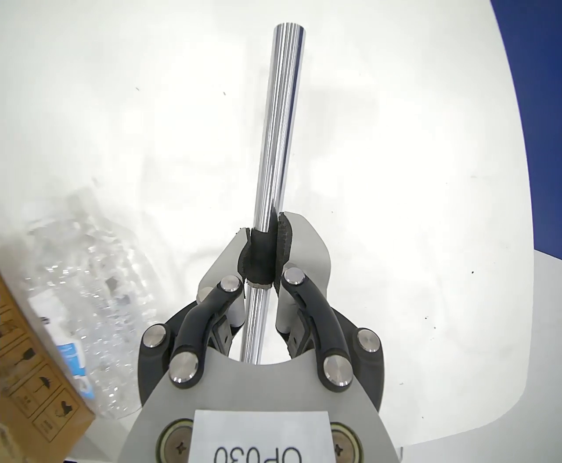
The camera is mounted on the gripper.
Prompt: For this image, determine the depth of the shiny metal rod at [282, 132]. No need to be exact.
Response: It's 0.10 m away.

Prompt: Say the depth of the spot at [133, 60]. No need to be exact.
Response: I'd estimate 0.14 m.

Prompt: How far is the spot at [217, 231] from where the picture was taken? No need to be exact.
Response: Approximately 0.16 m.

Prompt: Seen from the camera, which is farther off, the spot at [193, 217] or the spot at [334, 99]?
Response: My answer is the spot at [193, 217].

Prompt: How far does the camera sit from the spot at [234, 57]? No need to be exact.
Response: The depth is 0.13 m.

